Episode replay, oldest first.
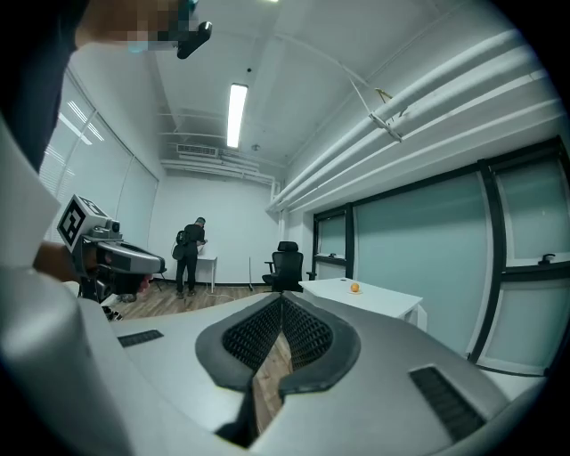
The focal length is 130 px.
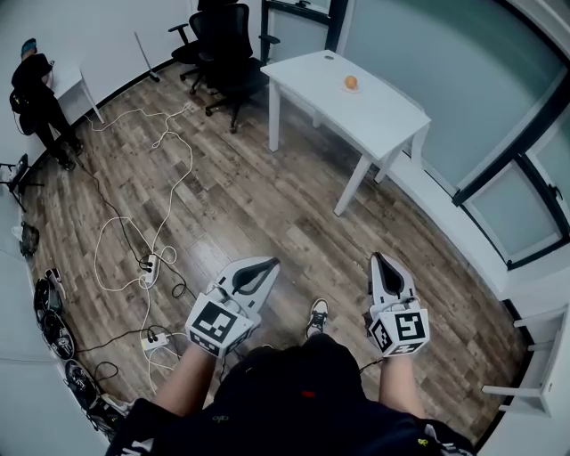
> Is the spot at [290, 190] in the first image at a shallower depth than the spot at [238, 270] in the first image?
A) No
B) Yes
B) Yes
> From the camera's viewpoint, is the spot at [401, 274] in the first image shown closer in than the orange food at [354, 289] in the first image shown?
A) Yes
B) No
B) No
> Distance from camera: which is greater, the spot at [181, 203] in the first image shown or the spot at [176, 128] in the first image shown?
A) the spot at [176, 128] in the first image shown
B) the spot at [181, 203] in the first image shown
B) the spot at [181, 203] in the first image shown
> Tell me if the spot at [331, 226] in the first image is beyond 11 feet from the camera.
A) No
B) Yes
A) No
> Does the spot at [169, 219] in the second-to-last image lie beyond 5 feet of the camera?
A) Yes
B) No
A) Yes
